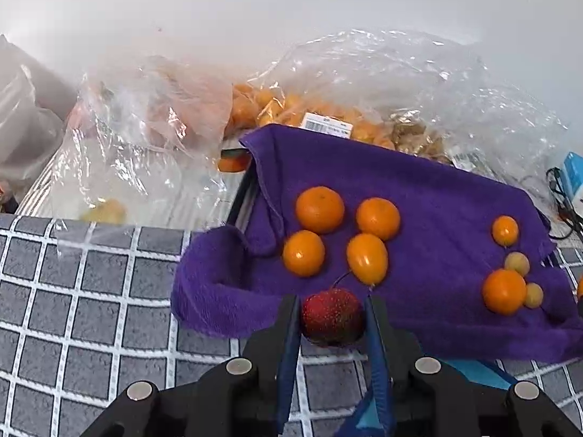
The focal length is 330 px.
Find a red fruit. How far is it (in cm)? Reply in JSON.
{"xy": [332, 315], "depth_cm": 11.0}
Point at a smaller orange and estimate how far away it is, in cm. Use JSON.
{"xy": [305, 248], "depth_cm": 23.6}
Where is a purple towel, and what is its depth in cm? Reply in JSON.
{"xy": [231, 281], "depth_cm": 20.4}
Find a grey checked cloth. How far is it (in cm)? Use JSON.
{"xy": [76, 303], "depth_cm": 18.2}
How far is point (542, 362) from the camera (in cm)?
24.0
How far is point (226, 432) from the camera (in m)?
0.053
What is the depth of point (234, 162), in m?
0.332
